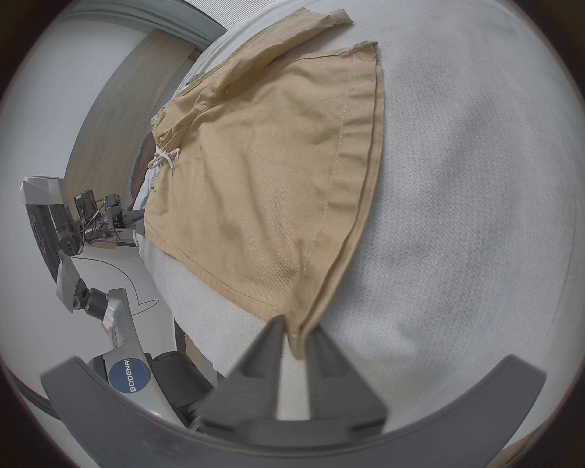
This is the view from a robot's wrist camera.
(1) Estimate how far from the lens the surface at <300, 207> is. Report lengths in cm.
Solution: around 10.4 cm
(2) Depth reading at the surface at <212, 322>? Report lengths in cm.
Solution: around 15.2 cm
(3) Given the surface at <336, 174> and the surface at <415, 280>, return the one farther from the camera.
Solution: the surface at <336, 174>
